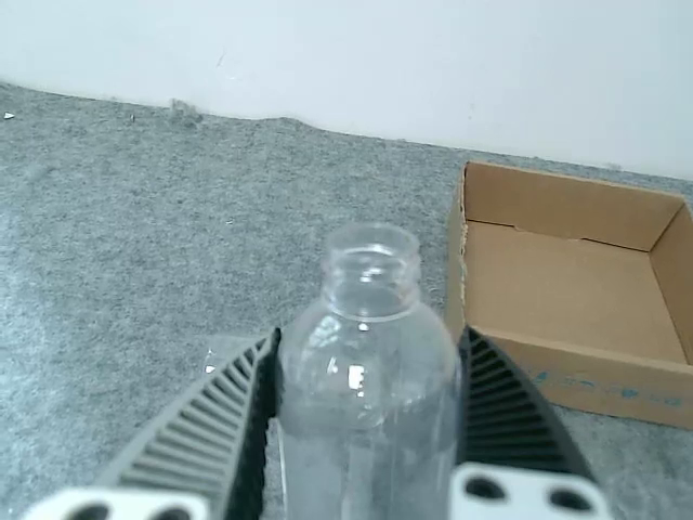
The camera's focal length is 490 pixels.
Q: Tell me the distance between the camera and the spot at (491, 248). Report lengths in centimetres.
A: 40.1
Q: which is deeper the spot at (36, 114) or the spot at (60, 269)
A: spot at (36, 114)
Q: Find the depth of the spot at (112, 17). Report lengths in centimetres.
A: 48.1
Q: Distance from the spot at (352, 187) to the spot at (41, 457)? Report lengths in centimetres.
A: 29.7
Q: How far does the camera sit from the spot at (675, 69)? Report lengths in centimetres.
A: 44.9
